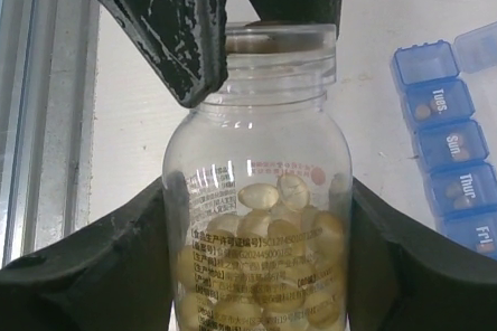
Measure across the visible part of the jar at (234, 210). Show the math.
True size ≈ 4.7 cm
Edge pixels: (167, 210), (349, 210)
Apparent size = 349 − 167 = 182 px
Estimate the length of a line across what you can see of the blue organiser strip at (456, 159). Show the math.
True size ≈ 4.1 cm
Edge pixels: (422, 171), (488, 149)
Apparent size = √((488 − 422)² + (171 − 149)²) = 70 px
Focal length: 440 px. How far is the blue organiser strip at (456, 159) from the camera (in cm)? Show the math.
Depth = focal length × true size ÷ apparent size = 440 × 4.1 ÷ 70 = 25.8 cm
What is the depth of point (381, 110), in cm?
30.3
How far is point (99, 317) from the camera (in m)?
0.074
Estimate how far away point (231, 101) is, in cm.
9.9
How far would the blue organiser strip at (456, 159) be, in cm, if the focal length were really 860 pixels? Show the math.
Depth = focal length × true size ÷ apparent size = 860 × 4.1 ÷ 70 = 50.4 cm
